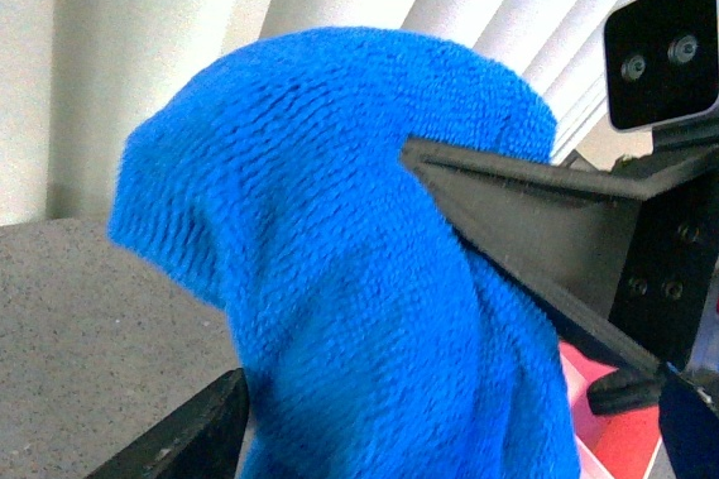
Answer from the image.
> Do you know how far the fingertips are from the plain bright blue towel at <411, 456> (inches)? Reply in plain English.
The straight-line distance between the gripper tips and the plain bright blue towel at <411, 456> is 0.6 in.
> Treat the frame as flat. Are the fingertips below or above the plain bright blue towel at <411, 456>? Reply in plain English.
The fingertips appear above the plain bright blue towel at <411, 456> in the frame.
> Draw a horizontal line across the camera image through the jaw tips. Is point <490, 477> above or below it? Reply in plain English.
In the camera image, point <490, 477> is below the jaw tips.
